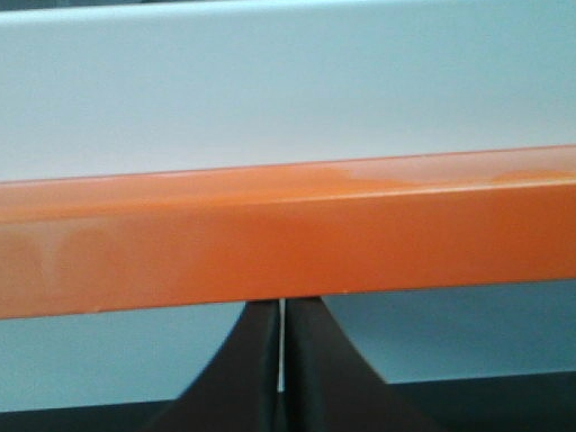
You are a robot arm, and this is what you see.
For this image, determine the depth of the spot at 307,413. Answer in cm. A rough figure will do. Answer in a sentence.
The spot at 307,413 sits 8 cm from the camera.
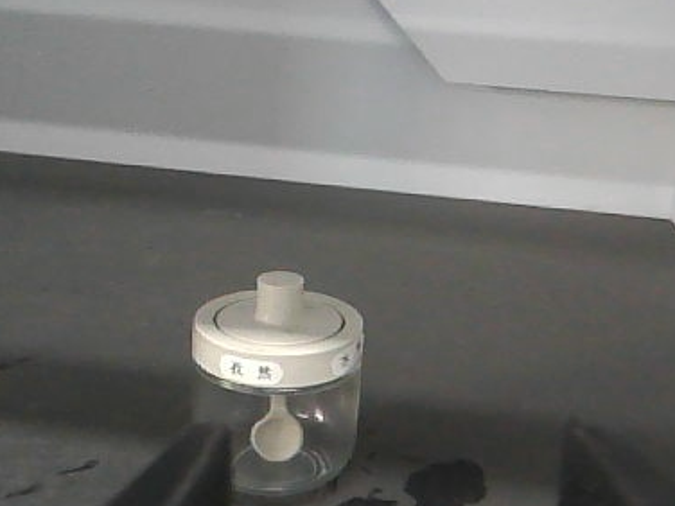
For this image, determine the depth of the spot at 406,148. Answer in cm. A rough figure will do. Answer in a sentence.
The spot at 406,148 sits 97 cm from the camera.
